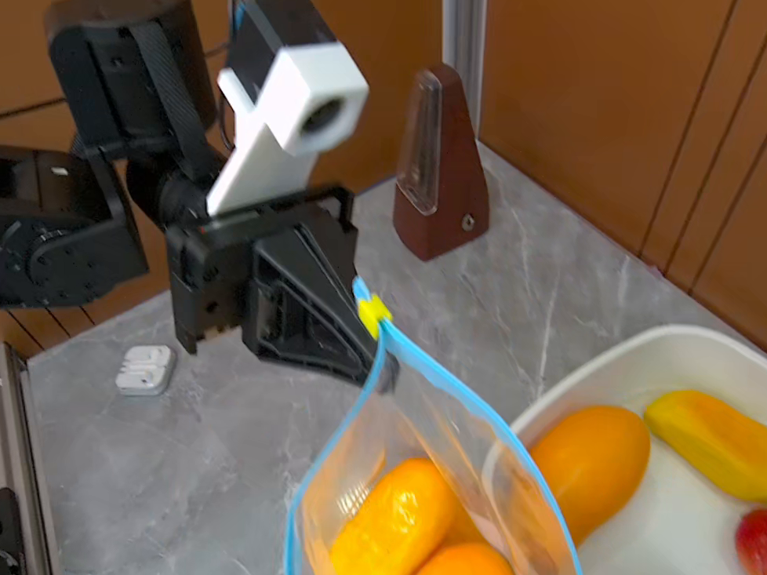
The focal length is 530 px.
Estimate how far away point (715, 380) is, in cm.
49.3
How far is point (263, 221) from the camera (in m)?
0.242
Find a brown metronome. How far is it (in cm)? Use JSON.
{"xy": [441, 213], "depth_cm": 64.3}
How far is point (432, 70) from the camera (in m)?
0.556
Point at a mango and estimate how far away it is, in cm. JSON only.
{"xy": [734, 449], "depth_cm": 44.8}
